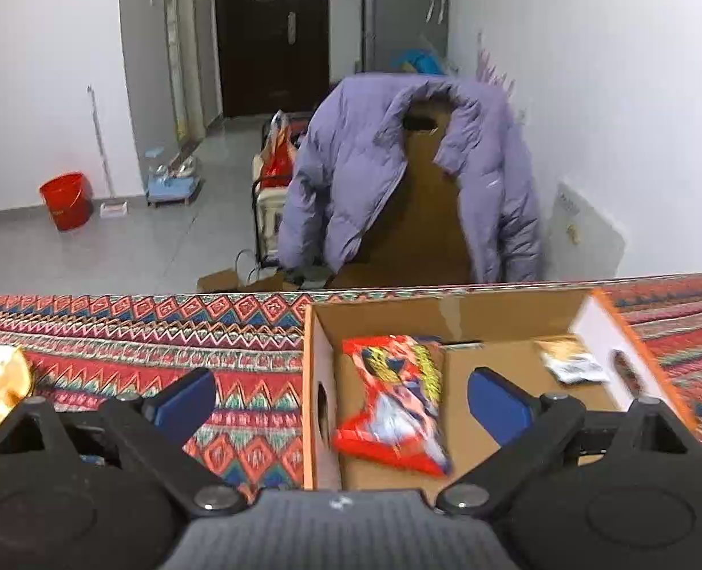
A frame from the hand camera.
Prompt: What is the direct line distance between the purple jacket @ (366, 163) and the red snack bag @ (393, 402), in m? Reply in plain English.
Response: That's roughly 0.796 meters.

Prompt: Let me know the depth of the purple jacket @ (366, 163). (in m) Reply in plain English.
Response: I'd say 1.042 meters.

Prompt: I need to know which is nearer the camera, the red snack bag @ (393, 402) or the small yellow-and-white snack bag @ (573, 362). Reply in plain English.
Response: Going with the red snack bag.

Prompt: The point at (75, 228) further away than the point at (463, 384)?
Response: Yes.

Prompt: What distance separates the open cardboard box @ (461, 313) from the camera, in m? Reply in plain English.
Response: The open cardboard box @ (461, 313) sits about 0.444 meters away.

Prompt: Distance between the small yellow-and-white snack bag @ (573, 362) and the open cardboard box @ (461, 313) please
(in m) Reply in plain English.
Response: Around 0.138 meters, point to point.

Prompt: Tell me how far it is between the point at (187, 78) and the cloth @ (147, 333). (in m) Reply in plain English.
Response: About 3.671 meters apart.

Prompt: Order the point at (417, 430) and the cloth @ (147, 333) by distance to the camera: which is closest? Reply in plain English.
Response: It's the point at (417, 430).

